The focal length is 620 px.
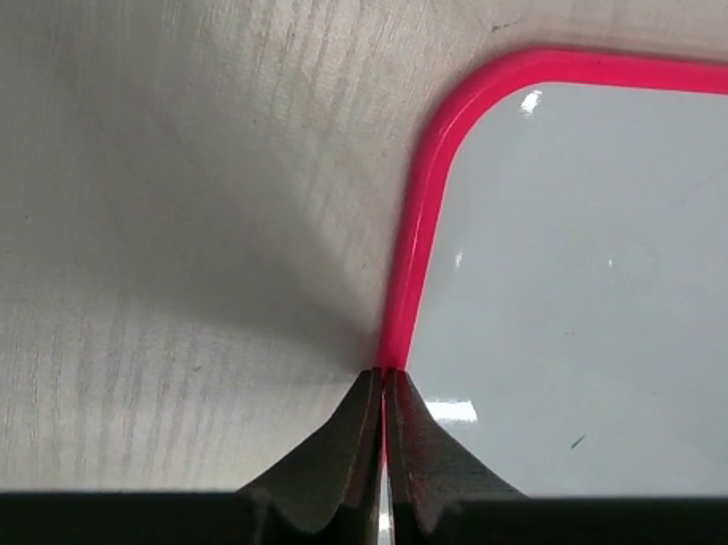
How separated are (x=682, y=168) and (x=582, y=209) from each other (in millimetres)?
28

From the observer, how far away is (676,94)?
13.4 cm

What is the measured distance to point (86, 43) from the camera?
9.4 centimetres

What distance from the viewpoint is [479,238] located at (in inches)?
5.41

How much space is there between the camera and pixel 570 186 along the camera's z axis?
0.452ft

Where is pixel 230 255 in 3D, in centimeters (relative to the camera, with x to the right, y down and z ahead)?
(-2.5, -0.3, 12.0)

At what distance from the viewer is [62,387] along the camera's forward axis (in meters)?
0.12

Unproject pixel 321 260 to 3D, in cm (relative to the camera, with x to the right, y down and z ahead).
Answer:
(-0.9, -0.2, 12.7)

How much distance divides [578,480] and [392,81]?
0.15 m

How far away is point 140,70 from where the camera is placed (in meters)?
0.10

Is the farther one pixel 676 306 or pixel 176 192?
pixel 676 306

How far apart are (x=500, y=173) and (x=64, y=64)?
81 millimetres

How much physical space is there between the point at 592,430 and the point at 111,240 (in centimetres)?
15.1

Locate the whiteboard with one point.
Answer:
(639, 284)

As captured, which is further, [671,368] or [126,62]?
[671,368]

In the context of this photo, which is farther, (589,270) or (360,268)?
(589,270)

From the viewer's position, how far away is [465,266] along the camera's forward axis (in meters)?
0.14

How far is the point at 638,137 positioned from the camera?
13.7cm
